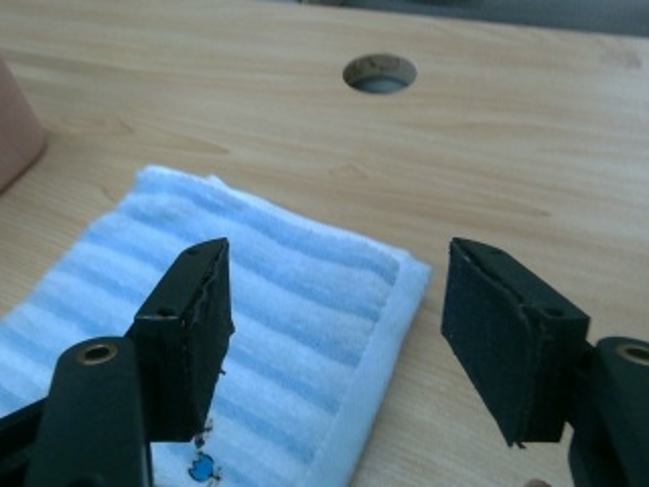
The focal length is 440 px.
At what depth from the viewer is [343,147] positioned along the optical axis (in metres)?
0.256

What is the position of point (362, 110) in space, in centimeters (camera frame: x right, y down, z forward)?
(2.3, -8.3, 27.6)

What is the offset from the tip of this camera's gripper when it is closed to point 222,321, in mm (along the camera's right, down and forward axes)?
(-25, 10, -20)

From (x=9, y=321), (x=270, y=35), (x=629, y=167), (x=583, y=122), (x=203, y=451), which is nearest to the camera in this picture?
(x=203, y=451)

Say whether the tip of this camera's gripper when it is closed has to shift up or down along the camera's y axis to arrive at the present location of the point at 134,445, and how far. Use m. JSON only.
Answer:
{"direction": "down", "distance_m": 0.017}

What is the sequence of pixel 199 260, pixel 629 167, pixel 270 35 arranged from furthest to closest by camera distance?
1. pixel 270 35
2. pixel 629 167
3. pixel 199 260

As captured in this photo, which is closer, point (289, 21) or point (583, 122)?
point (583, 122)

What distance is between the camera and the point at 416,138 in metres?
0.257

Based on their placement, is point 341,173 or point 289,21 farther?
point 289,21

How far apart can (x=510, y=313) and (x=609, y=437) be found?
0.022 metres

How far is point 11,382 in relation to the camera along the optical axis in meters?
0.155

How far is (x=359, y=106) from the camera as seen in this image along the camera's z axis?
27.9cm

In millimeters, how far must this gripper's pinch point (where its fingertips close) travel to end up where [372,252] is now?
70

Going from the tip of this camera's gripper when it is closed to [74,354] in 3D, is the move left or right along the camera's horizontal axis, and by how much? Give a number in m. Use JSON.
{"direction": "left", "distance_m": 0.042}

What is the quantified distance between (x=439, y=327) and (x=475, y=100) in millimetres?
160

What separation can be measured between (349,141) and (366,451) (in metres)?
0.168

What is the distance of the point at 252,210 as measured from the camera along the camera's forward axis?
203mm

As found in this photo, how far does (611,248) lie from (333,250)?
127mm

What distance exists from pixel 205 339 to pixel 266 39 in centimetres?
31.3

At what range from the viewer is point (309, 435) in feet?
0.481

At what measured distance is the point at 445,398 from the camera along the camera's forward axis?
0.167 metres

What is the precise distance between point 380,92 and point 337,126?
4.3 centimetres

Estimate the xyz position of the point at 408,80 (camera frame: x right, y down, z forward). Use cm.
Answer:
(5.5, -10.8, 29.3)

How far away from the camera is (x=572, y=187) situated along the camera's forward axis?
22.8 centimetres

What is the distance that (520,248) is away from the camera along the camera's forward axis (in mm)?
207

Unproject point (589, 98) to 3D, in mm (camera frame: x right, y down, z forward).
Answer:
(158, -87, 271)

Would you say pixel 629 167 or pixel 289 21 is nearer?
pixel 629 167
